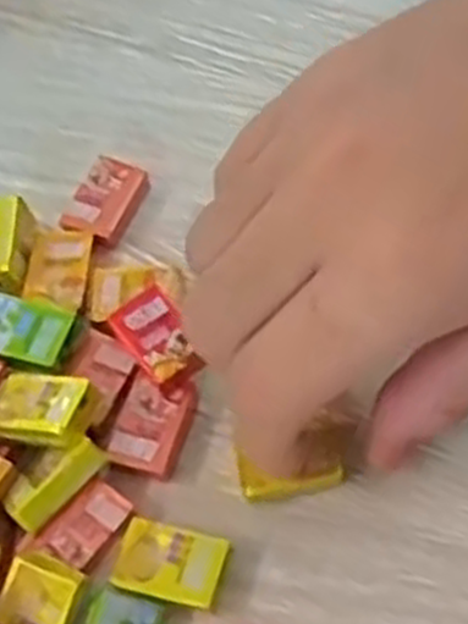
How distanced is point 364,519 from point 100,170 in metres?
0.131

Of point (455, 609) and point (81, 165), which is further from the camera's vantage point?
point (81, 165)

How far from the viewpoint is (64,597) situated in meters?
0.230

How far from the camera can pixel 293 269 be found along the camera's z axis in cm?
20.0

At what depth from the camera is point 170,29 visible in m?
0.328

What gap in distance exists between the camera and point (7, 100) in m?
0.322

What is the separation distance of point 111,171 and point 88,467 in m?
0.094

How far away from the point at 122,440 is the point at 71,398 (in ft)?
0.060

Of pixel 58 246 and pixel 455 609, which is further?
pixel 58 246

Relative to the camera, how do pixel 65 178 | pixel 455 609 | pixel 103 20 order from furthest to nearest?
pixel 103 20 > pixel 65 178 > pixel 455 609

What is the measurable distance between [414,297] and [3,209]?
14.3 cm

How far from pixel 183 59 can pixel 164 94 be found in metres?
0.017

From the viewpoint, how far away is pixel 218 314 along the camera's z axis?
21.3cm

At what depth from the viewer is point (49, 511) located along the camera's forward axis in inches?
9.52

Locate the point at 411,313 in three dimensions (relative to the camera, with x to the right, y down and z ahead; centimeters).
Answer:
(3.5, 0.0, 18.5)

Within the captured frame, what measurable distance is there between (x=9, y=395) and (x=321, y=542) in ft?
0.292

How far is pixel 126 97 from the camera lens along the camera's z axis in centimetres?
31.6

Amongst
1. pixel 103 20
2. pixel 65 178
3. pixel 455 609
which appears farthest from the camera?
pixel 103 20

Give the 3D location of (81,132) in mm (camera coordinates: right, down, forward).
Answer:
(-49, -58, 311)

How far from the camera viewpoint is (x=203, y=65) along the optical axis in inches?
12.56

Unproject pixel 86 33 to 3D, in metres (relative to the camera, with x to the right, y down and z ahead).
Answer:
(-0.051, -0.097, 0.332)

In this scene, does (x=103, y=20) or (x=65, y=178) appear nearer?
(x=65, y=178)

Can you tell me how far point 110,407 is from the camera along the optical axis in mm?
257
